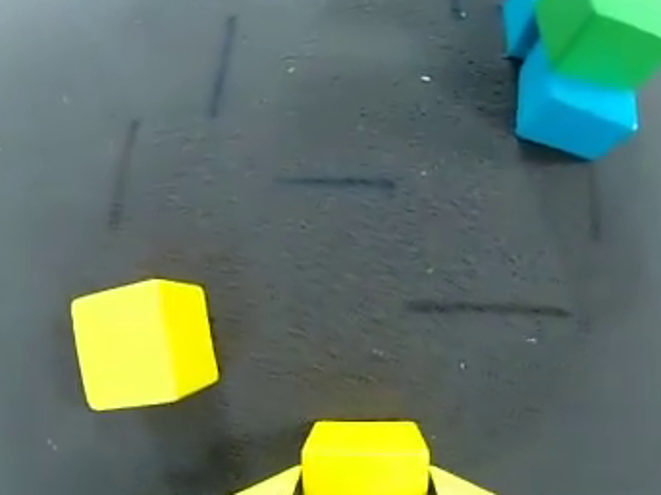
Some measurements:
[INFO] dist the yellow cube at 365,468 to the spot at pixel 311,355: 4.0 cm
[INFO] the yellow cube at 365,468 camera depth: 8.2 cm
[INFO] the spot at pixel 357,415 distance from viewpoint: 11.1 cm
